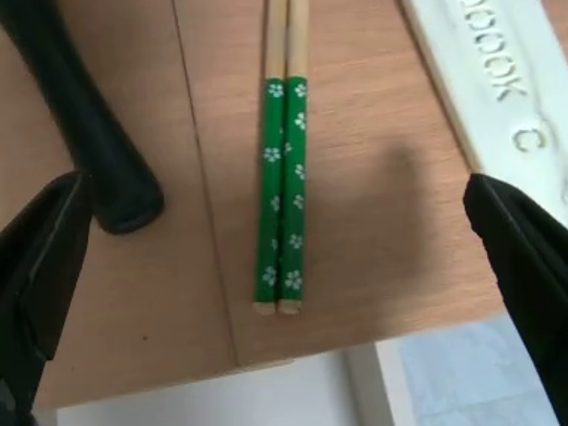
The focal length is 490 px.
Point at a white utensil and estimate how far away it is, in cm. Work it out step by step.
Position in the image: (489, 65)
Edges: (441, 100), (561, 49)
Apparent span = √((561 - 441)² + (100 - 49)²) = 130 px
Actual span ≈ 4.5 cm
Depth = focal length · actual span / apparent span = 490 · 4.5 / 130 = 17.0 cm
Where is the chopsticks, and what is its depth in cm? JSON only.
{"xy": [284, 153], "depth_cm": 15.9}
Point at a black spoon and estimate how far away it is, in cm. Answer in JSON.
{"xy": [63, 65], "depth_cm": 16.3}
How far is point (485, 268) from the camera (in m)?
0.152
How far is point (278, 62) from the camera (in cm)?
16.6
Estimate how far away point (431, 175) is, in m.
0.161
